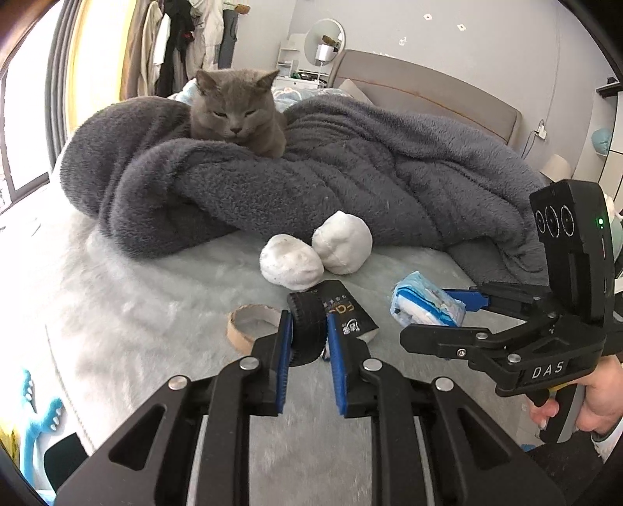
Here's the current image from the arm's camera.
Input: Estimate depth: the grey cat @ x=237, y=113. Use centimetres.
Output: 23.2cm
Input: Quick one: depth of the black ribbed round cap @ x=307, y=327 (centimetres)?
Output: 11.6cm
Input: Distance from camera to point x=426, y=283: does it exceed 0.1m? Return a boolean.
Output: true
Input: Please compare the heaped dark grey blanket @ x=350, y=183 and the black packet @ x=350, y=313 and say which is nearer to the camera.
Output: the black packet
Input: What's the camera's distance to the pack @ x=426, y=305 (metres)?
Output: 0.127m
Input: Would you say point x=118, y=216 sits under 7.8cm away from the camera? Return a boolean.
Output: false
